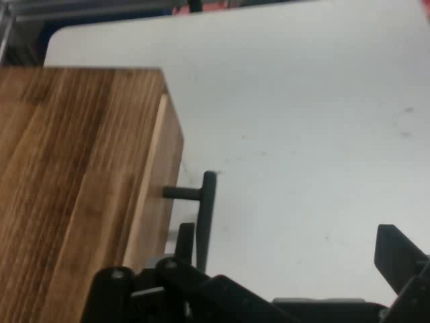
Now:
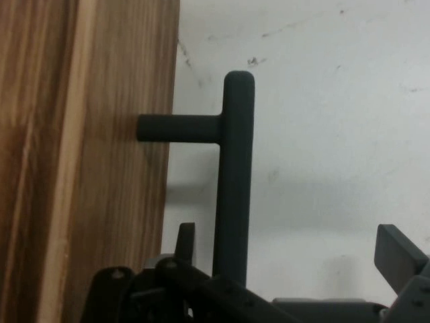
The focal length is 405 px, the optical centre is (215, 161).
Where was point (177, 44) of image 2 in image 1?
[180, 161]
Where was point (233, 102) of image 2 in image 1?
[206, 183]
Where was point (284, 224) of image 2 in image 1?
[229, 253]
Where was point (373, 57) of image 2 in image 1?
[277, 175]
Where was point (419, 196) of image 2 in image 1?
[296, 242]
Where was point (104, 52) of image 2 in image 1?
[158, 156]
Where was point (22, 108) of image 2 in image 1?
[133, 170]
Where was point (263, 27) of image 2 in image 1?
[225, 156]
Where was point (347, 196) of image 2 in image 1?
[261, 240]
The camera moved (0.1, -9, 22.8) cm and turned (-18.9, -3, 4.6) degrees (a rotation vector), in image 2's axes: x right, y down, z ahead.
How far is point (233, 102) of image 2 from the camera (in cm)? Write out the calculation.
Match in image 1: (206, 183)
Lens distortion: small
With the camera's turn undone = (206, 183) rotated by (18.9, 3, -4.6) degrees = (224, 46)
Shift in y = 46 − 102 = -56 px
Pixels from centre = 46 − 161 = -115 px
Depth = (focal length × move down − pixels from centre × move ahead) ÷ shift = (405 × (-9) − (-115) × 22.8) ÷ (-56) = (-3645 − (-2622)) ÷ (-56) = -1023 ÷ (-56) = 18.3 cm
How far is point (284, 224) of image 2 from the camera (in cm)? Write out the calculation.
Match in image 1: (229, 253)
Lens distortion: small
With the camera's turn undone = (229, 253) rotated by (18.9, 3, -4.6) degrees = (252, 116)
Shift in y = 116 − 224 = -108 px
Pixels from centre = 116 − 161 = -45 px
Depth = (focal length × move down − pixels from centre × move ahead) ÷ shift = (405 × (-9) − (-45) × 22.8) ÷ (-108) = (-3645 − (-1026)) ÷ (-108) = -2619 ÷ (-108) = 24.2 cm
